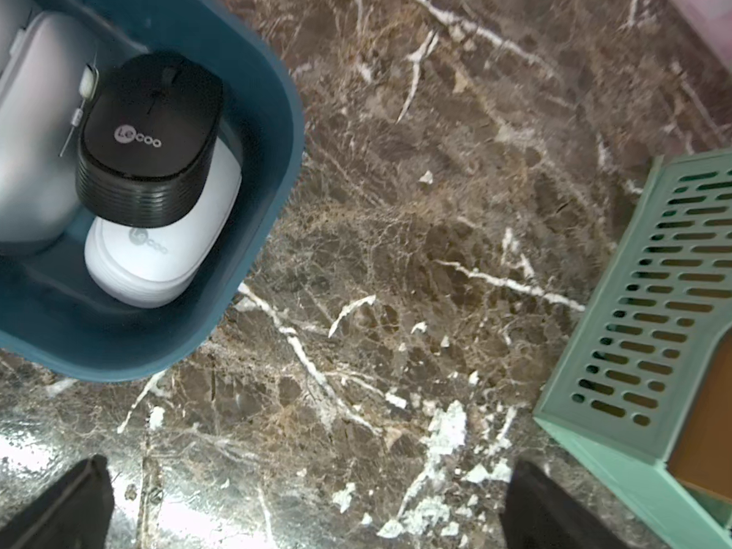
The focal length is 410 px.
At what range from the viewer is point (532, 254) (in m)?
0.356

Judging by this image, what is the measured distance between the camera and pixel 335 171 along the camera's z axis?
0.904 ft

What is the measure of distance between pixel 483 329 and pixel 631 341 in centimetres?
10.6

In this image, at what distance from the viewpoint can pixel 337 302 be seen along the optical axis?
27.9 centimetres

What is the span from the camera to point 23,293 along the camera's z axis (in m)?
0.190

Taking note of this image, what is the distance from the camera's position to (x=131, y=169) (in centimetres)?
17.0

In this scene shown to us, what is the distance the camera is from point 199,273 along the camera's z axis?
9.11 inches

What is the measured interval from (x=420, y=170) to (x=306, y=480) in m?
0.214

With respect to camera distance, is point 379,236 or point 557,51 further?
point 557,51

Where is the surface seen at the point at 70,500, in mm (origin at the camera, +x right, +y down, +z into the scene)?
(-55, 40, 72)

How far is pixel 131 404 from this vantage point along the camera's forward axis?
0.224m

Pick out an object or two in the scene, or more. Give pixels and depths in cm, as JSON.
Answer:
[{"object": "white mouse", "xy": [162, 264], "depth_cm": 20.1}, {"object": "brown marbled counter", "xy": [429, 201], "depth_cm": 31.0}, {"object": "storage box", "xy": [270, 92], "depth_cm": 20.6}, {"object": "black mouse", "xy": [150, 131], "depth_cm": 17.7}]

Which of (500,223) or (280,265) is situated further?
(500,223)

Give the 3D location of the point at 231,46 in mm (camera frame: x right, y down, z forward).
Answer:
(-68, -108, 194)

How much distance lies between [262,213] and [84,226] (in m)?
0.106

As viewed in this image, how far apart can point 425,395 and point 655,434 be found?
5.48 inches

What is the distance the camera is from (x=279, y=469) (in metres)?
0.265

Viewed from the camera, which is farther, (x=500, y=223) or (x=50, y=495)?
(x=500, y=223)
